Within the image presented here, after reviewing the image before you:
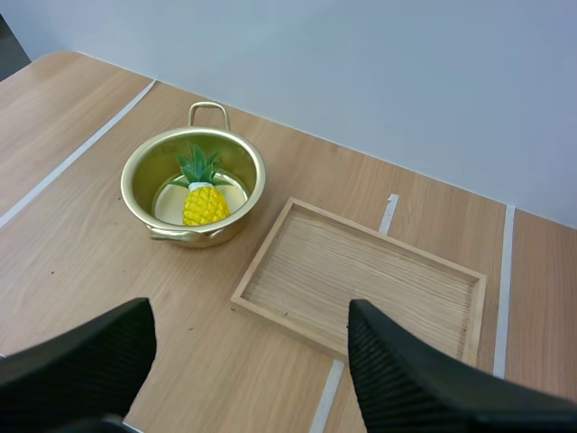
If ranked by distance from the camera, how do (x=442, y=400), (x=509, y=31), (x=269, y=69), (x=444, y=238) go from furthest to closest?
(x=269, y=69)
(x=444, y=238)
(x=509, y=31)
(x=442, y=400)

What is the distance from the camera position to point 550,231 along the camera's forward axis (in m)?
0.489

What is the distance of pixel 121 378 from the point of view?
95mm

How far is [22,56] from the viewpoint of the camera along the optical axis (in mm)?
714

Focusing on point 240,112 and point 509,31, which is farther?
point 240,112

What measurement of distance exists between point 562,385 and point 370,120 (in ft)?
1.272

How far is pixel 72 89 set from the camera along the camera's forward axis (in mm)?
580

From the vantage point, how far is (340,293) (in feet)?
1.330

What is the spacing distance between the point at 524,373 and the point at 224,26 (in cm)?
56.4

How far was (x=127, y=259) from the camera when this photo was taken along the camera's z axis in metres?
0.419

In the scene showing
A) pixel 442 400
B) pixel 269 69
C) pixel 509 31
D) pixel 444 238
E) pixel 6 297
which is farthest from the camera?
pixel 269 69

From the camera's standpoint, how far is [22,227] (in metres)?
0.431

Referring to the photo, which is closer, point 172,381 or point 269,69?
point 172,381

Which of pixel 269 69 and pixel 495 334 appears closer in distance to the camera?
pixel 495 334

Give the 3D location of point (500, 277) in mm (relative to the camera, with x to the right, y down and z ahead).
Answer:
(268, 73, 442)

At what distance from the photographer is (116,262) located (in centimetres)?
41.5

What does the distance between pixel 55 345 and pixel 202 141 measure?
0.407m

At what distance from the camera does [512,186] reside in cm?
48.6

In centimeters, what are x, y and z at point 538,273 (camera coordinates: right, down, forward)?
(32.2, 7.0, 45.0)

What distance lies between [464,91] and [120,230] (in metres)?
0.455

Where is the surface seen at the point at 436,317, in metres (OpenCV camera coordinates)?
(0.167, 0.111, 0.398)

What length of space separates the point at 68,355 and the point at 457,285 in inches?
16.98

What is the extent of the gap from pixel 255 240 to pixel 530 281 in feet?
1.166
